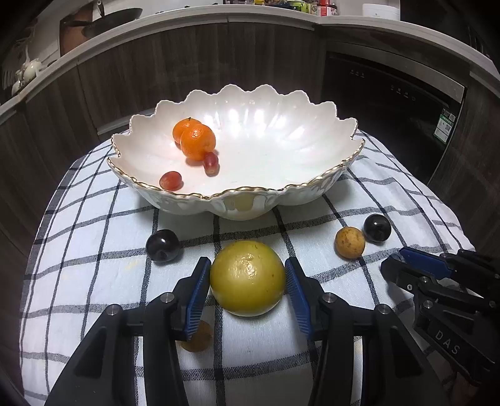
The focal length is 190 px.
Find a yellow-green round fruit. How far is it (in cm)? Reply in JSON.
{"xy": [247, 272], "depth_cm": 9.7}
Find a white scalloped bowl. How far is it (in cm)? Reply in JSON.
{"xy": [283, 148], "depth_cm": 24.8}
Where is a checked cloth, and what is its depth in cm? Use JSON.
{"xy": [89, 261], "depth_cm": 13.8}
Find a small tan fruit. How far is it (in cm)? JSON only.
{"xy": [349, 240], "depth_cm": 13.3}
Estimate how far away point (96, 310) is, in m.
0.11
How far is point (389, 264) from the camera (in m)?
0.12
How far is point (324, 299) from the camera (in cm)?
7.2
